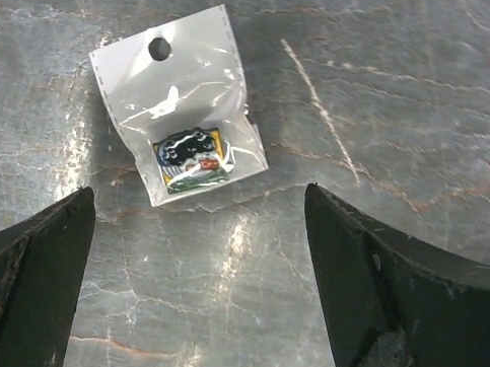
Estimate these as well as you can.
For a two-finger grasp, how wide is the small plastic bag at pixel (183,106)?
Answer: Approximately 4.9 cm.
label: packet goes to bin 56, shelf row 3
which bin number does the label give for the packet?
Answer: bin 56
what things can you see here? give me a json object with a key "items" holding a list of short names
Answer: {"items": ["small clear plastic packet with a hang hole", "dark marbled surface with pale veins", "two black gripper fingers"]}
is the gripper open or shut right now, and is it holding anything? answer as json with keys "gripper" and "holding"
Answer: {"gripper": "open", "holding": "nothing"}
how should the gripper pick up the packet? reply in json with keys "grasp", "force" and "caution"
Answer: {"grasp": "pinch the packet from both sides", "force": "gentle", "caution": "the plastic is thin and shiny, so it may crumple or slip"}
